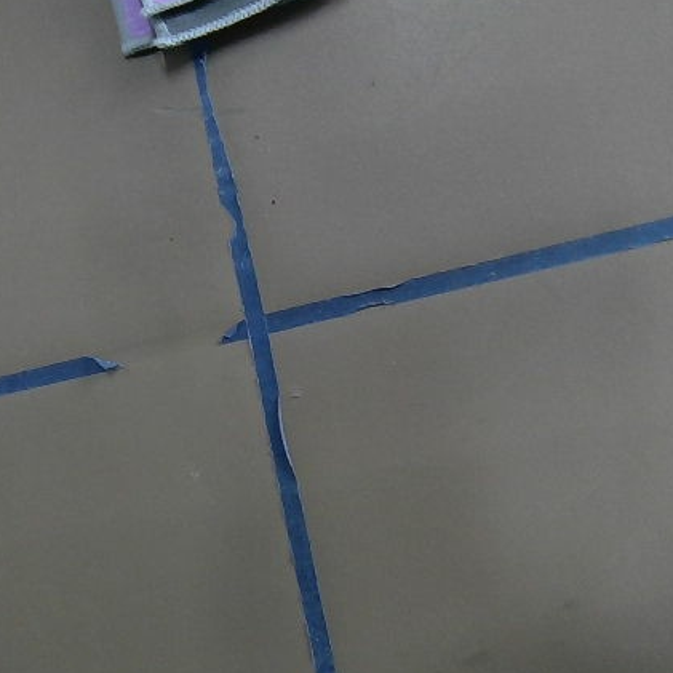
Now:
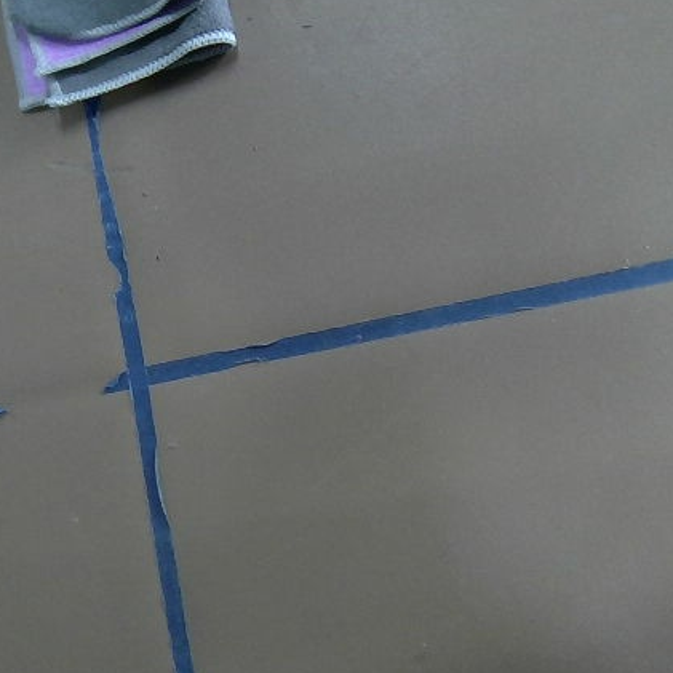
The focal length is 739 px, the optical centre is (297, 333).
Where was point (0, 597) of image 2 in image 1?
[120, 556]
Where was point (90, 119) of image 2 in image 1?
[197, 60]
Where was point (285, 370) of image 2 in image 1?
[413, 312]
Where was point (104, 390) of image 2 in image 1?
[222, 340]
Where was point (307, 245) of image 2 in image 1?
[433, 181]
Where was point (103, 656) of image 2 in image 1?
[230, 614]
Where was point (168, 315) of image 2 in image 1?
[287, 260]
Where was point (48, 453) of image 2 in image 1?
[165, 407]
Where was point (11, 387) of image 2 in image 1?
[124, 341]
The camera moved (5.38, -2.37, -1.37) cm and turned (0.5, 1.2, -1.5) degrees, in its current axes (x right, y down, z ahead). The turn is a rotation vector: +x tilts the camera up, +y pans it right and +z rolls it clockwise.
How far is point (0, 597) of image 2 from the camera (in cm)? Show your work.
Match in image 1: (120, 556)
Lens distortion: small
With the camera's turn undone = (120, 556) rotated by (-0.5, -1.2, 1.5) degrees = (97, 559)
Shift in x = 97 − 0 = 97 px
Pixels from centre = 97 − 297 = -200 px
Depth = (focal length × move right − pixels from centre × move ahead) / shift = (739 × 5.38 − (-200) × (-1.37)) / 97 = (3975.82 − 274) / 97 = 3701.82 / 97 = 38.2 cm
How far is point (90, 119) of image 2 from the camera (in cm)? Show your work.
Match in image 1: (197, 60)
Lens distortion: small
With the camera's turn undone = (197, 60) rotated by (-0.5, -1.2, 1.5) degrees = (189, 64)
Shift in x = 189 − 90 = 99 px
Pixels from centre = 189 − 297 = -108 px
Depth = (focal length × move right − pixels from centre × move ahead) / shift = (739 × 5.38 − (-108) × (-1.37)) / 99 = (3975.82 − 147.96) / 99 = 3827.86 / 99 = 38.7 cm
